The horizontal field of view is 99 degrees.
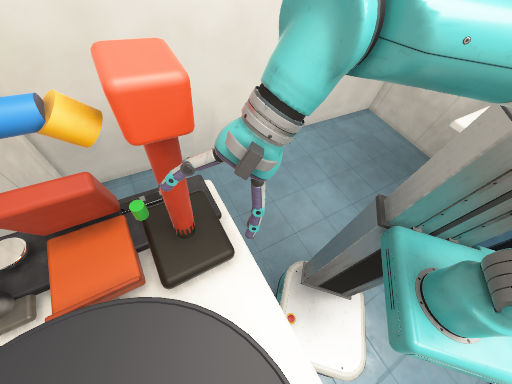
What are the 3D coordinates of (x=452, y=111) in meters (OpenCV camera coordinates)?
(1.837, -0.753, 2.039)

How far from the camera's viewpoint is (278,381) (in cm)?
25.2

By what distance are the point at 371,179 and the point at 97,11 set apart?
2155mm

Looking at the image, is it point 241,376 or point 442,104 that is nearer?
point 241,376

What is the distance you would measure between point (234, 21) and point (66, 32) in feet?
2.61

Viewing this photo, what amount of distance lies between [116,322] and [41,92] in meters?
1.31

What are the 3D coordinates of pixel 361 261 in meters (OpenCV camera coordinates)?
(0.384, 0.253, 0.793)

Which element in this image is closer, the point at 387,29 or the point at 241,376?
the point at 387,29

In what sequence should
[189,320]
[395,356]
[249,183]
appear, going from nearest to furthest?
1. [189,320]
2. [395,356]
3. [249,183]

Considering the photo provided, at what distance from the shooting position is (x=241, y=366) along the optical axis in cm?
25.5

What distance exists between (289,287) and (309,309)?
136mm

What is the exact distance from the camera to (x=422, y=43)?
146 millimetres

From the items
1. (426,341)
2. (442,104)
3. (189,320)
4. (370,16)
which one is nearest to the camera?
(370,16)

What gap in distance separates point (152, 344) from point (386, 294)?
1.704ft

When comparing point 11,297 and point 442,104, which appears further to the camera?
point 442,104

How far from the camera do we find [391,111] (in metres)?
2.51

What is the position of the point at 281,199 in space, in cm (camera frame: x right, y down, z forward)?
(20.4, 6.0, 174.2)

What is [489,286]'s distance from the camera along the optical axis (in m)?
0.37

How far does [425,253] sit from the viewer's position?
0.54 meters

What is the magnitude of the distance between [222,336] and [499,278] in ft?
1.46

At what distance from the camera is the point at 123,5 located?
0.95 meters

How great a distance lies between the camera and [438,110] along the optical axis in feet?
6.98

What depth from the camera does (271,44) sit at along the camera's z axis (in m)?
1.44
